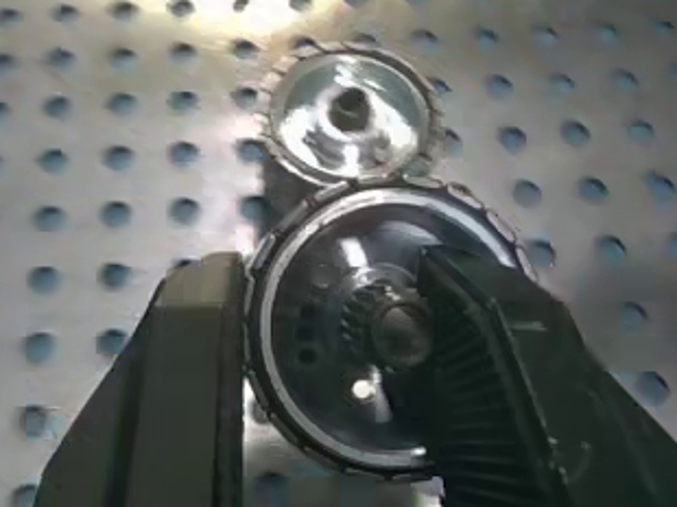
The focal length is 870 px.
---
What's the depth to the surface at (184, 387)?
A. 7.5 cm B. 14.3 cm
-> A
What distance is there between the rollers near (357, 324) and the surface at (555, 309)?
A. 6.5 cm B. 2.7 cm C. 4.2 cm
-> B
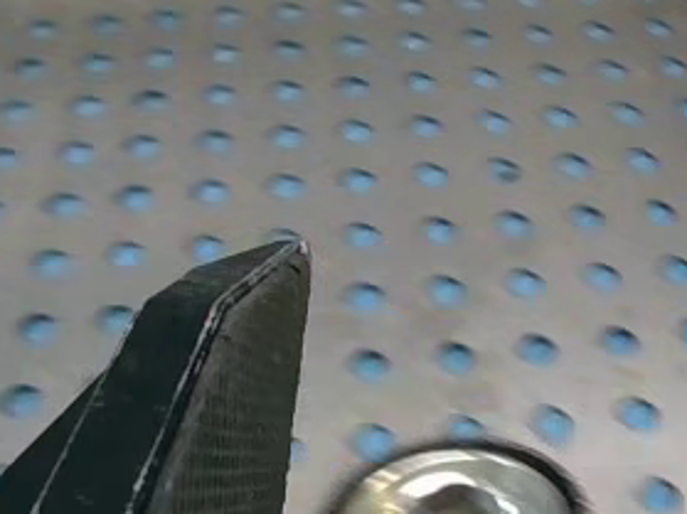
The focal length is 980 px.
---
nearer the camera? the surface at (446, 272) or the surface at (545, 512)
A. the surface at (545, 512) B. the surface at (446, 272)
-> A
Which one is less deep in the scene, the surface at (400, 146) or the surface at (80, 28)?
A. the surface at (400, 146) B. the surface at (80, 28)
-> A
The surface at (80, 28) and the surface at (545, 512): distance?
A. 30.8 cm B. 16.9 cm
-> B
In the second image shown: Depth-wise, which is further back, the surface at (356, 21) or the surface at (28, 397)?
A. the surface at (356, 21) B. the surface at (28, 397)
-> A
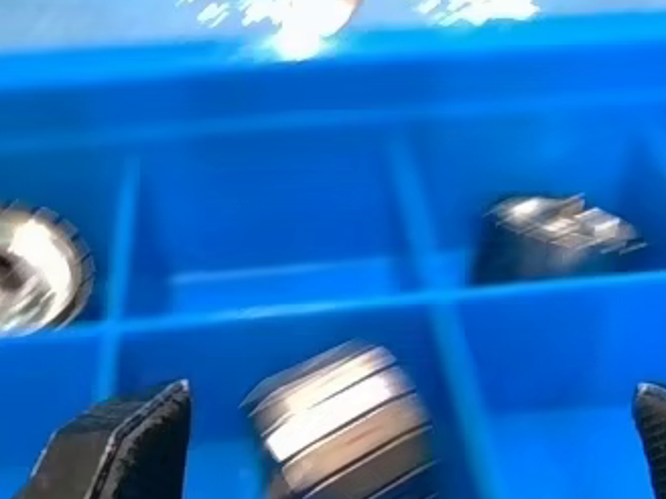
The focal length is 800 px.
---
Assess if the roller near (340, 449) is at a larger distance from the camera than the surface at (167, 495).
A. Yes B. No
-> A
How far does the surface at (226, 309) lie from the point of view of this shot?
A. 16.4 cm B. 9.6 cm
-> A
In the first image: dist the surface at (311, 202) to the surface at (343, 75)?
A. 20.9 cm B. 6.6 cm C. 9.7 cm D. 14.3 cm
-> B
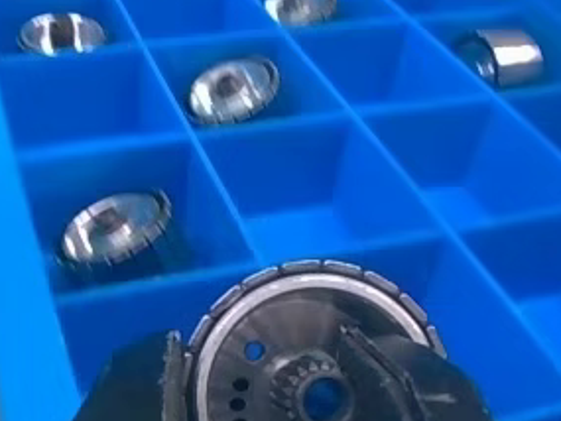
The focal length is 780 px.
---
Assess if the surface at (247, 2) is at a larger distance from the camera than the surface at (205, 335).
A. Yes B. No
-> A
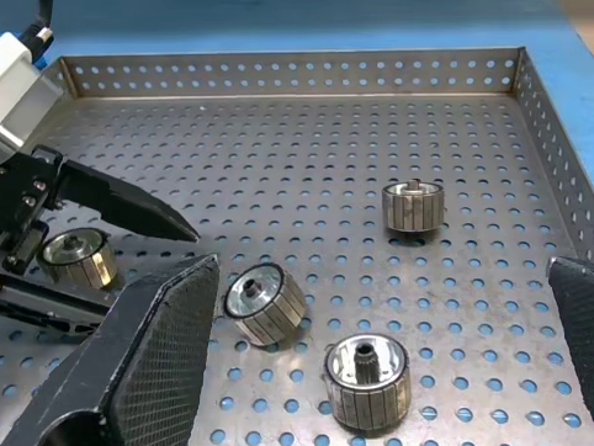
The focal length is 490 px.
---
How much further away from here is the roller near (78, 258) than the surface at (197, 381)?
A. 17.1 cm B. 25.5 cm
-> A
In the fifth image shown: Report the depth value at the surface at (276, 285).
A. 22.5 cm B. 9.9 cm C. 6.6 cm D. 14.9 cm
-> A
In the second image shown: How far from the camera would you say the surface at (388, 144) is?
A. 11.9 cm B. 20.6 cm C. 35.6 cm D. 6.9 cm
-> B
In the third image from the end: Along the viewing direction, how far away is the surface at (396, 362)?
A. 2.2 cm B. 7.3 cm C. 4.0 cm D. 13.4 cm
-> D
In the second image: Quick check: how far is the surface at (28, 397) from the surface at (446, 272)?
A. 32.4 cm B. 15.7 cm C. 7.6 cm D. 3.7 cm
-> C
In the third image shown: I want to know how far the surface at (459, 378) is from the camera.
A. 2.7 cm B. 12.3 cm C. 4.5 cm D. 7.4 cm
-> B
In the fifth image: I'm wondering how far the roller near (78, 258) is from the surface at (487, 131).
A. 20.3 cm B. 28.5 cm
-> B
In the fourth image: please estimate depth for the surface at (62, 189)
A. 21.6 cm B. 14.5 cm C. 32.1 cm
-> A
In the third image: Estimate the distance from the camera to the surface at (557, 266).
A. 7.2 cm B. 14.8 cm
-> B
